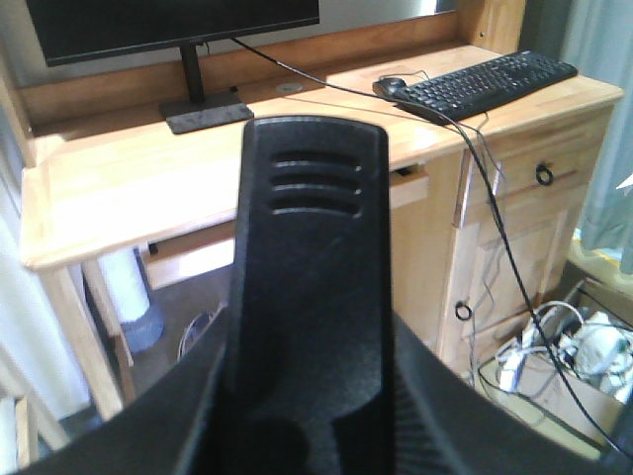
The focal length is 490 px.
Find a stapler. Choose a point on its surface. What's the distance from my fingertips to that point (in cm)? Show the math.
Where the fingertips would meet: at (304, 337), depth: about 12.0 cm
Stapler: at (312, 247), depth: about 10.2 cm
Forward = object depth - fingertip depth = 10.2 - 12.0 = -1.8 cm
Right of the fingertips: about 0.2 cm
Down from the fingertips: about -2.3 cm
Total distance = sqrt(forward^2 + right^2 + down^2) = sqrt((-1.8)^2 + 0.2^2 + (-2.3)^2) = 2.9 cm
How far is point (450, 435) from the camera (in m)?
0.071
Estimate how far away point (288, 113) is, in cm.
104.6
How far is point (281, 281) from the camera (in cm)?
9.9
